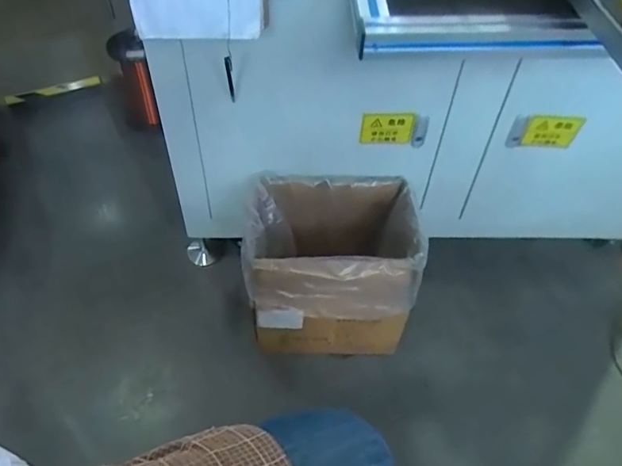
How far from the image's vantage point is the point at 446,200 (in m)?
1.240

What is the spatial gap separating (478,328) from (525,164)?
0.527 m

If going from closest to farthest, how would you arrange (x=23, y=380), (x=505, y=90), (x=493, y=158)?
(x=505, y=90) < (x=493, y=158) < (x=23, y=380)

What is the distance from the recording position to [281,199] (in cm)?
119.5

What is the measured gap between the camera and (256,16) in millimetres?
831

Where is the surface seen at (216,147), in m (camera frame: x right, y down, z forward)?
(-0.214, -0.192, 1.141)

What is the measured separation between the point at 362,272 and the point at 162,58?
549 mm

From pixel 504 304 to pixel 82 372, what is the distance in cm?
115.7

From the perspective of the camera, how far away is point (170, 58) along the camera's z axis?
0.915 metres

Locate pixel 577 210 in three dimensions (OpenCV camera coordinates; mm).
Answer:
(630, -54, 1267)

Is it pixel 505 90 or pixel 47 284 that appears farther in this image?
pixel 47 284

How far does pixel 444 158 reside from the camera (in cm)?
114.0

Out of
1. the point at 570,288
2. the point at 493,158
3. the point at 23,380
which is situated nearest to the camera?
the point at 493,158

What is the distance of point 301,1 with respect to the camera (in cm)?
84.2

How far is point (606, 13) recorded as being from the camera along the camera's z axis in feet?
1.943

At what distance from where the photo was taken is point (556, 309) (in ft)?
4.646

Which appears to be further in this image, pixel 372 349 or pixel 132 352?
pixel 132 352

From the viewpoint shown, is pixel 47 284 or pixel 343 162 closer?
pixel 343 162

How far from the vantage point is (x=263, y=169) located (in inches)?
47.55

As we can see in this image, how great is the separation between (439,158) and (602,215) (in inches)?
18.01

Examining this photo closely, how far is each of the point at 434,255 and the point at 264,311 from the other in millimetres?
544

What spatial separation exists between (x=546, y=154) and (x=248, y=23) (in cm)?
70.7

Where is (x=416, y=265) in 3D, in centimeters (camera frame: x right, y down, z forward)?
(20.4, 6.2, 101.3)
